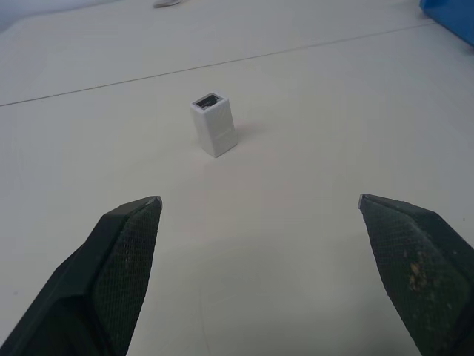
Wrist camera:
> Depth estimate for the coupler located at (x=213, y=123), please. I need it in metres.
0.183
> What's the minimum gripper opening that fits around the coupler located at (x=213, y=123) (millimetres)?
25
